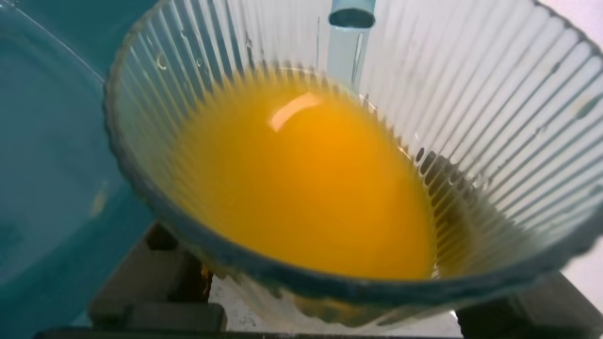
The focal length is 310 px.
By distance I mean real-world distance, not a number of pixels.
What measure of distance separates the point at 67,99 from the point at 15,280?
0.346ft

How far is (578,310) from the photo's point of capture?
0.066 m

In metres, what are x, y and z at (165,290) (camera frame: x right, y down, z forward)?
(-0.031, 0.027, 0.069)

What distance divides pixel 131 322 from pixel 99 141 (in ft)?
0.538

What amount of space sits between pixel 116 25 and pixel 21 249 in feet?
0.440

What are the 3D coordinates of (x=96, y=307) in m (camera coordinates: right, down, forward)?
(-0.043, 0.028, 0.064)

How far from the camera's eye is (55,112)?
18.1 centimetres

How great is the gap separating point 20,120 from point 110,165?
0.168ft

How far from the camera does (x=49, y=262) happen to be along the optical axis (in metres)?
0.155

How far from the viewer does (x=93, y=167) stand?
182 mm

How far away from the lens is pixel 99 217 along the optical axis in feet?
0.571

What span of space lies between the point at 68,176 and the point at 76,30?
91 millimetres

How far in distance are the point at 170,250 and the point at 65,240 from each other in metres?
0.125

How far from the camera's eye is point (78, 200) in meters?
0.172

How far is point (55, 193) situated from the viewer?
168 millimetres

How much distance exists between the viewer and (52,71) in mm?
186

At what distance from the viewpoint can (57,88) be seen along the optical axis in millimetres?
186

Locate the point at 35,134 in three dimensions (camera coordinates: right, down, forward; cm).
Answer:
(-15.1, -2.2, 17.3)
